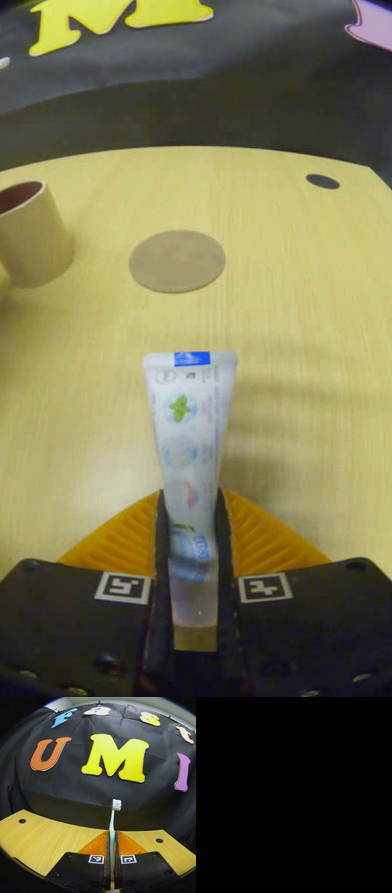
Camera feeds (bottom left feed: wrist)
Q: Estimate depth: the spot at column 113, row 789.
A: ~51.3 centimetres
Q: Can you estimate how far the spot at column 164, row 762 is from the spot at column 153, row 754?
A: ~10.8 centimetres
Q: Compute the depth of the spot at column 61, row 780 in camera coordinates.
A: ~51.0 centimetres
Q: Which is nearer in depth, the spot at column 153, row 754 or the spot at column 119, row 837?
A: The spot at column 119, row 837
Q: Quick one: depth of the spot at column 164, row 762?
A: ~44.6 centimetres
Q: How far off is the spot at column 45, row 771 from whoever took this picture?
A: ~50.2 centimetres
Q: Tell me how far into the scene the spot at column 106, row 787 sits, measured from the camera.
A: ~51.1 centimetres
